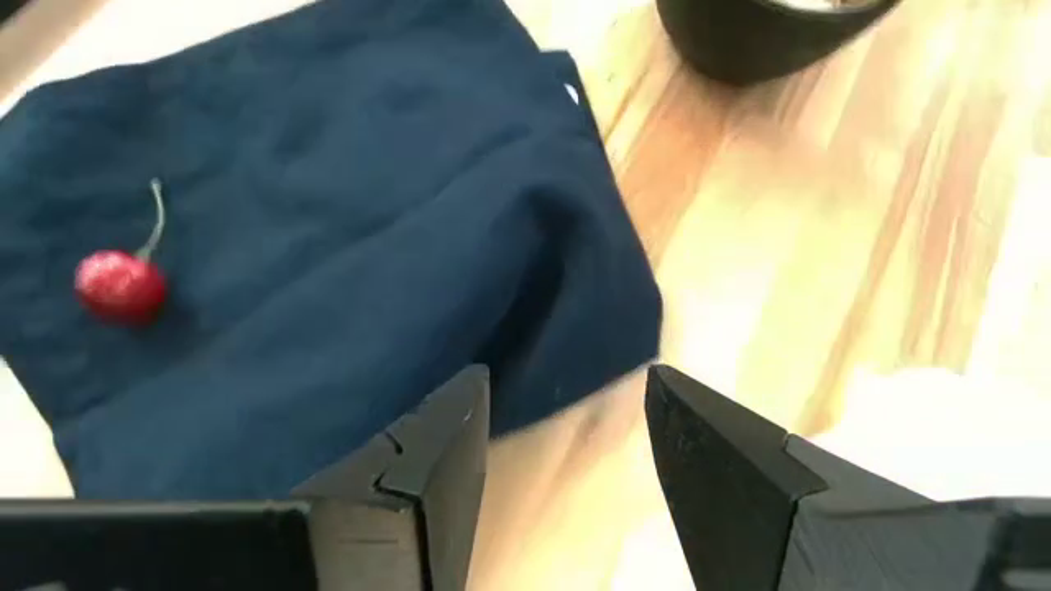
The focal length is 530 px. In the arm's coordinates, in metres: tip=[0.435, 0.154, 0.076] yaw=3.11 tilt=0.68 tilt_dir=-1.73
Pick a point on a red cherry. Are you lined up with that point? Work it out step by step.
Red cherry: at (120, 283)
Spot straight below the gripper: (536, 427)
Offset right in the image ≈ -0.135 m
Offset up in the image ≈ 0.042 m
Image right, in the arm's axes = (cos(yaw), sin(yaw)) = (cos(3.11), sin(3.11)) = (-1.000, 0.032)
Image up, in the arm's axes = (-sin(yaw), cos(yaw)) = (-0.032, -1.000)
Move = offset right × image right + offset up × image up = -0.135 × (-1.000, 0.032) + 0.042 × (-0.032, -1.000) = (0.134, -0.046) m
Target = tip + move = (0.435, 0.154) + (0.134, -0.046) = (0.569, 0.108) m
Length of the move = √(0.134² + (-0.046)²) = 0.142 m
Lined up (within 0.02 m)? 0.142 ≥ 0.02, so no
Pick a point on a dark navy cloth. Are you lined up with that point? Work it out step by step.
Dark navy cloth: at (329, 214)
Spot straight below the gripper: (536, 427)
Offset right in the image ≈ -0.075 m
Offset up in the image ≈ 0.074 m
Image right, in the arm's axes = (cos(yaw), sin(yaw)) = (cos(3.11), sin(3.11)) = (-1.000, 0.032)
Image up, in the arm's axes = (-sin(yaw), cos(yaw)) = (-0.032, -1.000)
Move = offset right × image right + offset up × image up = -0.075 × (-1.000, 0.032) + 0.074 × (-0.032, -1.000) = (0.073, -0.076) m
Target = tip + move = (0.435, 0.154) + (0.073, -0.076) = (0.508, 0.078) m
Length of the move = √(0.073² + (-0.076)²) = 0.105 m
Lined up (within 0.02 m)? 0.105 ≥ 0.02, so no
